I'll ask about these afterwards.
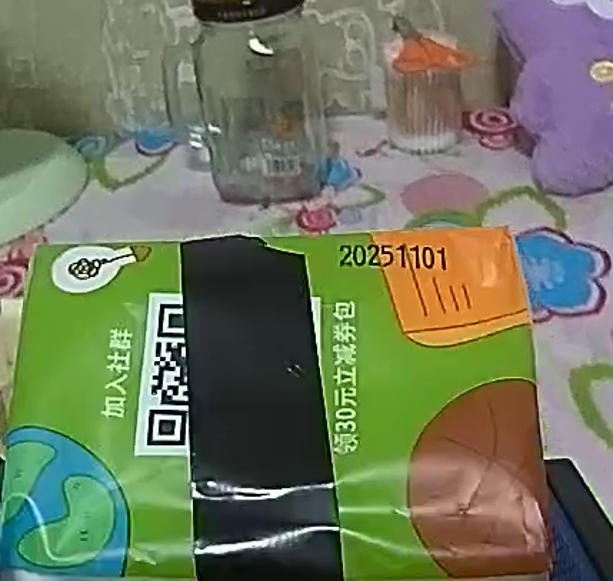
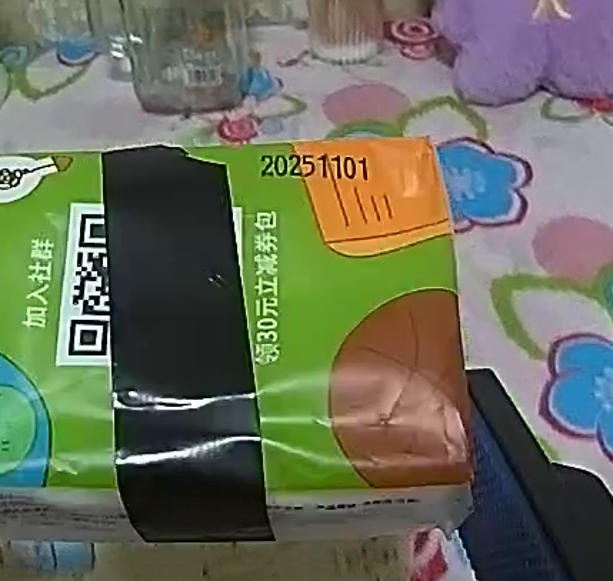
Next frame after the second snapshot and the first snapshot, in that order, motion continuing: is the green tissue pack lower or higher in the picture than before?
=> Lower.
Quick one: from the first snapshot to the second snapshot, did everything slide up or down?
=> Up.
